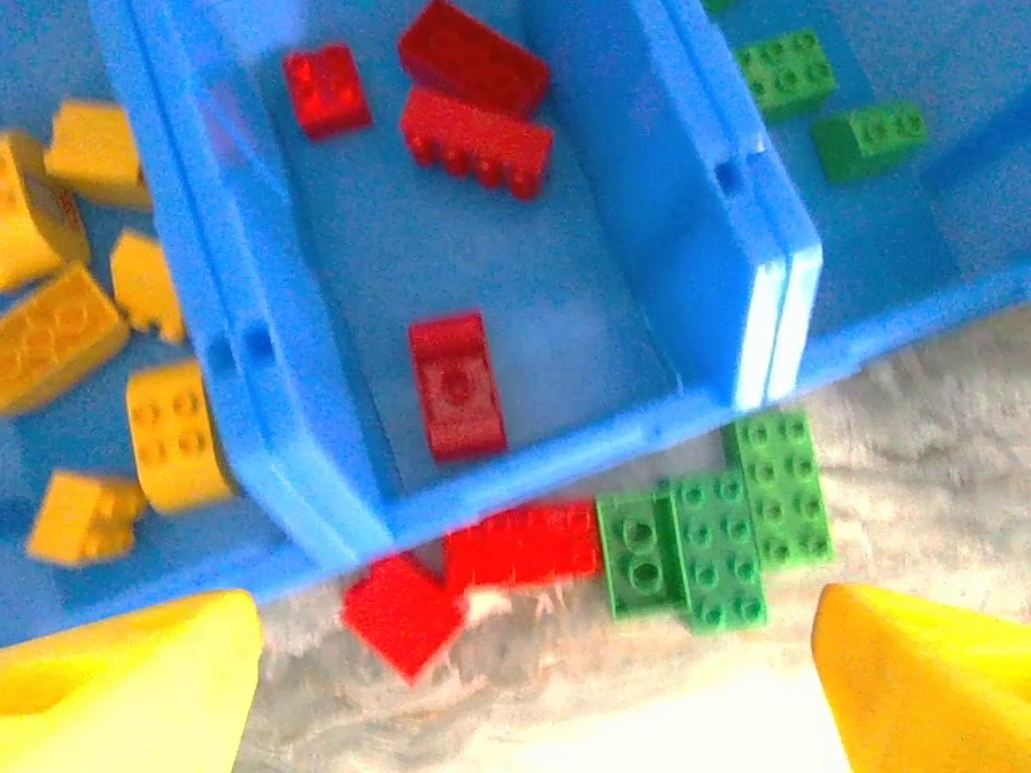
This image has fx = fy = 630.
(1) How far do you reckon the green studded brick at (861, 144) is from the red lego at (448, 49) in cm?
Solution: approximately 18.7 cm
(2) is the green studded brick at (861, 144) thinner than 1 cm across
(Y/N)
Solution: N
